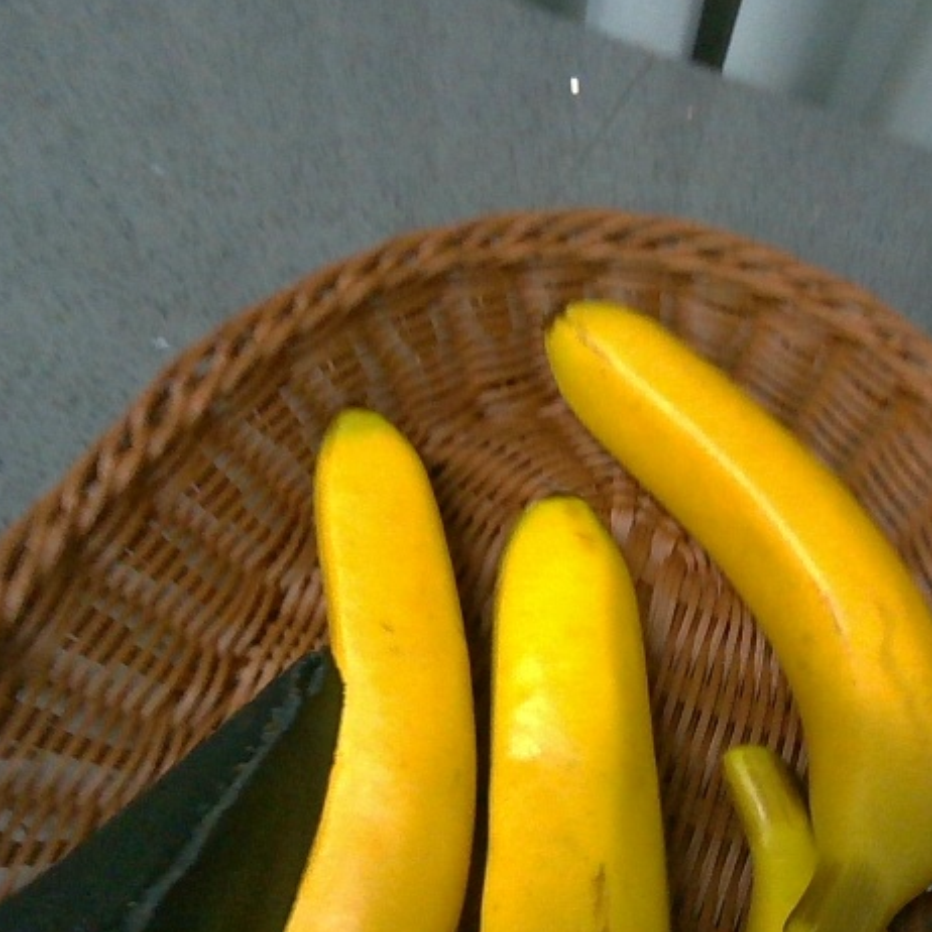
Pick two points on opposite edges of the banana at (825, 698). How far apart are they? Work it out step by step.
Physical size ≈ 15.7 cm
Edge pixels: (679, 339), (909, 901)
Apparent size = √((909 − 679)² + (901 − 339)²) = 607 px
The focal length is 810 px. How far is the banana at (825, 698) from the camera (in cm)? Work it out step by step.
Depth = focal length × physical size / apparent size = 810 × 15.7 / 607 = 21.0 cm
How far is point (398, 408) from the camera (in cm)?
25.7
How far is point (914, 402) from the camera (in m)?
0.230
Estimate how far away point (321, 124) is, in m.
0.359
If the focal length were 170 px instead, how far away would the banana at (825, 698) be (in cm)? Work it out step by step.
Depth = focal length × physical size / apparent size = 170 × 15.7 / 607 = 4.4 cm
